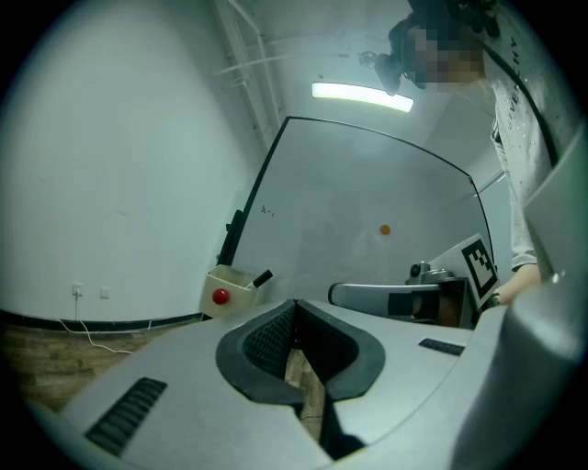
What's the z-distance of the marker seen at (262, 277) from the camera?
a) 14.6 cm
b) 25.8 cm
b
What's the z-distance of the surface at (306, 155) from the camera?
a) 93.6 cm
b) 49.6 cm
b
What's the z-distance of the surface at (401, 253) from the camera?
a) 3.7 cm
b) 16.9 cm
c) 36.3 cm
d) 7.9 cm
c
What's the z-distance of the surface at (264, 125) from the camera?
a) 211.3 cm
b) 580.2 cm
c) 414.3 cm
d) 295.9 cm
a
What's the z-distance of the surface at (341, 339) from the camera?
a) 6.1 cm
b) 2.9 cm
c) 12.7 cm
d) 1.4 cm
a
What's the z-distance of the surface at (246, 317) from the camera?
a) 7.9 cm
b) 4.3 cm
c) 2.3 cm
a
